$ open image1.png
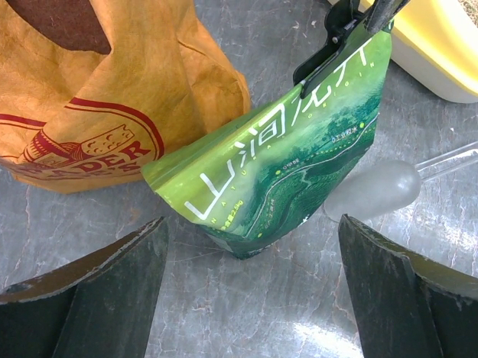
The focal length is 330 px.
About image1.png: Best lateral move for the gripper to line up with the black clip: right.
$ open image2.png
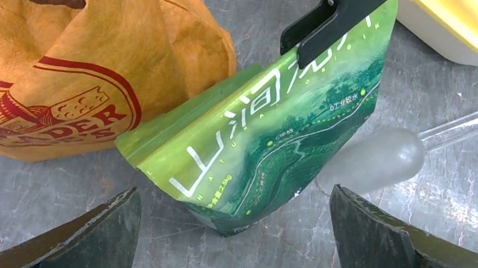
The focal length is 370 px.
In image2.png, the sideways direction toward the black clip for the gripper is right.
